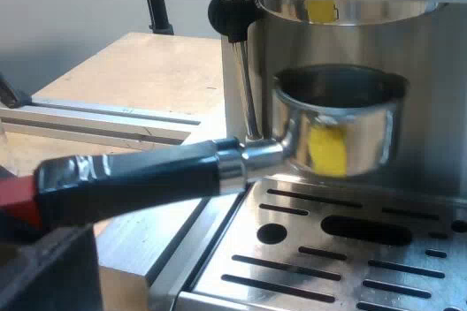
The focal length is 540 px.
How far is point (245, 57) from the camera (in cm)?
34.0
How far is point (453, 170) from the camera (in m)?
0.343
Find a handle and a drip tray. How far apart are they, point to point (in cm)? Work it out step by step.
Handle: pixel (83, 190), depth ≈ 21.4 cm
Drip tray: pixel (313, 254), depth ≈ 31.8 cm
Offset across the image ≈ 10.7 cm
Depth offset = 31.8 - 21.4 = 10.4 cm
Straight-line distance = √(offset across the image² + depth offset²) = √(10.7² + 10.4²) = 14.9 cm
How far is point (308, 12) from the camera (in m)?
0.219
